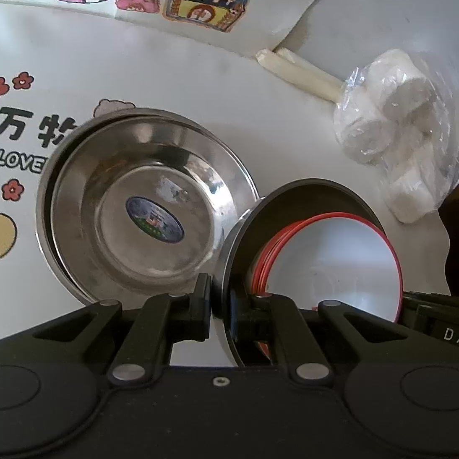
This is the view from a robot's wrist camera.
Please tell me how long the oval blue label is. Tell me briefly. around 5.3cm
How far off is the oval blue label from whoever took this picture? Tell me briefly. 24.4cm.
